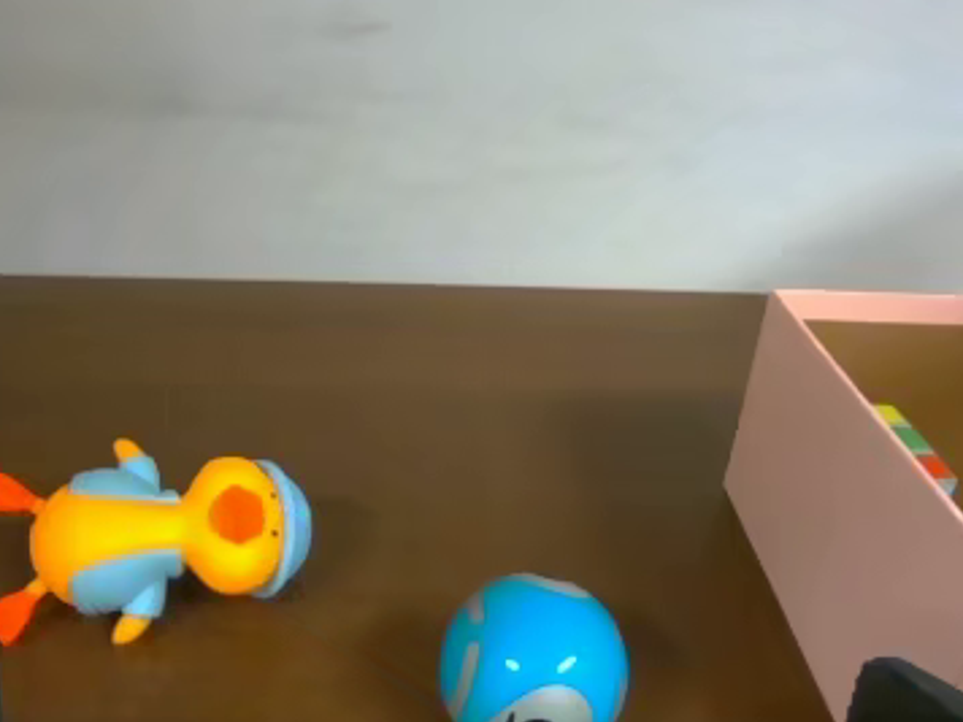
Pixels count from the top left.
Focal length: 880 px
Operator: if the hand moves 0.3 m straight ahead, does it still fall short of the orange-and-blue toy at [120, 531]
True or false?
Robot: False
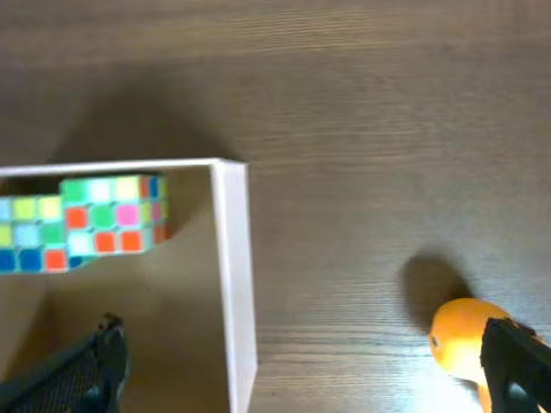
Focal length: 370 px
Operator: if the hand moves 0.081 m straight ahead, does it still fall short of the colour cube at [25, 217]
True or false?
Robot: True
